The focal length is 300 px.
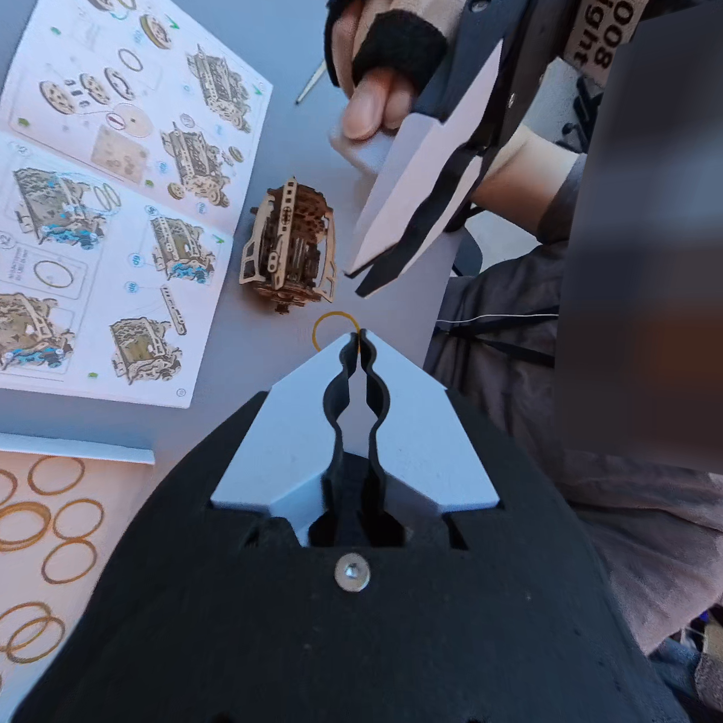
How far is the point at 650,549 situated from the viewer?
0.26 metres

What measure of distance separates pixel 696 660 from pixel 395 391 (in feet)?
5.13

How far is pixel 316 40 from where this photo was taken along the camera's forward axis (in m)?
0.31

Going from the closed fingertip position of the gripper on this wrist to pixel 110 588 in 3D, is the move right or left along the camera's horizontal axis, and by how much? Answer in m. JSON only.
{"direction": "left", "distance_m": 0.042}

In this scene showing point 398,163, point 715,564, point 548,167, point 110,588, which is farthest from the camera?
point 548,167

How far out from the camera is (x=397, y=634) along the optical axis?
0.143 ft

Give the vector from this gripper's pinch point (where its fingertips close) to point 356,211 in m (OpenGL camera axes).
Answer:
(-0.005, 0.159, -0.196)

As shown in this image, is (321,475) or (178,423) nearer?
(321,475)

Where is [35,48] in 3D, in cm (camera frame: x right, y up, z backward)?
(-20.4, 19.6, -19.0)

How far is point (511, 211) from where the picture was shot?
41.9 cm

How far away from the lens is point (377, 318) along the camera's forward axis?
376 millimetres

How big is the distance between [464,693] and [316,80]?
1.403 ft

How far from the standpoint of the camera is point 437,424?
0.08 m

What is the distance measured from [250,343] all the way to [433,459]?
0.24 metres

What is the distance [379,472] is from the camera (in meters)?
0.07

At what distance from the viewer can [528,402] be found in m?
0.37

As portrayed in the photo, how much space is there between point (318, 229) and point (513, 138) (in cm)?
29.2

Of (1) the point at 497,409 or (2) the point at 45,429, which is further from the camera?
(1) the point at 497,409

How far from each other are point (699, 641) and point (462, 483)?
14.018ft

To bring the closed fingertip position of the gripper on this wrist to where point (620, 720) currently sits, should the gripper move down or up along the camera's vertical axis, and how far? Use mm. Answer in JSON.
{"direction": "down", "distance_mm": 58}

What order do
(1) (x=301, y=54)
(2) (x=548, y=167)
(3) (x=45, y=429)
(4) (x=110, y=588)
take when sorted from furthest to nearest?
(2) (x=548, y=167) → (1) (x=301, y=54) → (3) (x=45, y=429) → (4) (x=110, y=588)

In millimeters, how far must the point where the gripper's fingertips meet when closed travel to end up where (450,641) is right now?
123

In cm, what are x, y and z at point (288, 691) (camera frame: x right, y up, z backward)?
(-0.9, -4.2, -3.9)

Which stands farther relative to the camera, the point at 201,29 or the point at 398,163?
the point at 201,29

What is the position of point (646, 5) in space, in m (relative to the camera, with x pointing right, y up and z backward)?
(0.113, 0.141, -0.120)

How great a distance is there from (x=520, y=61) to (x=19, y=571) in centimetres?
39.9

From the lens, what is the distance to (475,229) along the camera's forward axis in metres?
1.75
